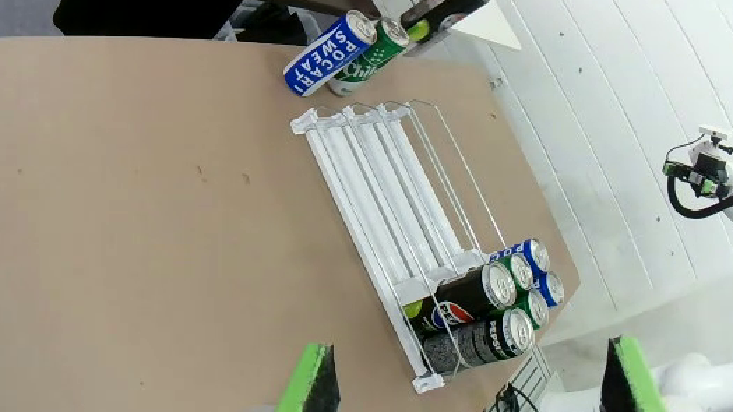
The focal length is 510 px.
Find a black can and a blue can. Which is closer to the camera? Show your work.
Black can: pixel (485, 292), depth ~ 54.3 cm
Blue can: pixel (351, 34), depth ~ 59.9 cm
Depths: 54.3 < 59.9
Closer to the camera: black can
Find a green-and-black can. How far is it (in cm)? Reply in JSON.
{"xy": [391, 42], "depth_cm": 65.1}
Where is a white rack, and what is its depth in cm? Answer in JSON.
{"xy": [406, 240], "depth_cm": 69.7}
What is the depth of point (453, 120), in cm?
97.6
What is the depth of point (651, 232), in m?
1.87
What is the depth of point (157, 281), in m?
0.42
